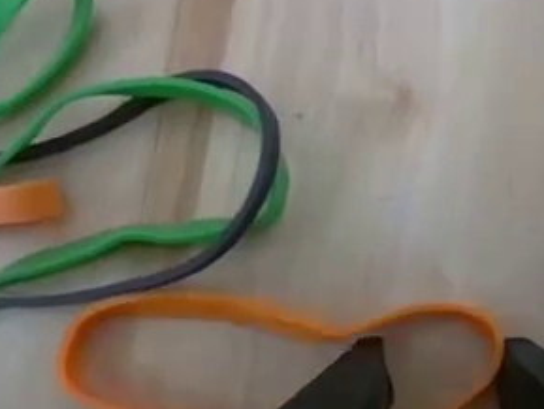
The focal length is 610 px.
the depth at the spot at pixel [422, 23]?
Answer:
Around 11.3cm
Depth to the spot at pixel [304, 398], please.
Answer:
Around 7.8cm
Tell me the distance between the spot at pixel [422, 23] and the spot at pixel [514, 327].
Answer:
Around 5.8cm
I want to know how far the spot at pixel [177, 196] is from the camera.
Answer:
Around 11.3cm
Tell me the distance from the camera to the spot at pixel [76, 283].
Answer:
Around 11.3cm
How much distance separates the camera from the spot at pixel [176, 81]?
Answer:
Around 11.2cm
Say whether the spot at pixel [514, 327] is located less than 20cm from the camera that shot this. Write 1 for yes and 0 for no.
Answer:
1
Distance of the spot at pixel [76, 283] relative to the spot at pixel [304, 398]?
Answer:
Around 5.2cm
